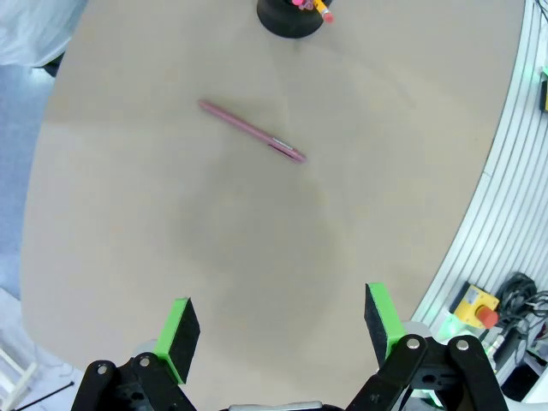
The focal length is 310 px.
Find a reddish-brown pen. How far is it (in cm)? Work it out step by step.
Position in the image: (253, 130)
Endpoints: (198, 100), (306, 160)
Span in the image = √((306 - 198)² + (160 - 100)²) = 124 px
Actual span ≈ 14.6 cm
Distance from the camera = focal length × actual span / span in the image = 310 × 14.6 / 124 = 36.5 cm
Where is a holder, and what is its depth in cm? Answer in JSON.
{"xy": [290, 15], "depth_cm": 26.1}
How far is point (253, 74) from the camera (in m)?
0.34
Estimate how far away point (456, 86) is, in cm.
34.6
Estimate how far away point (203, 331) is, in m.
0.41
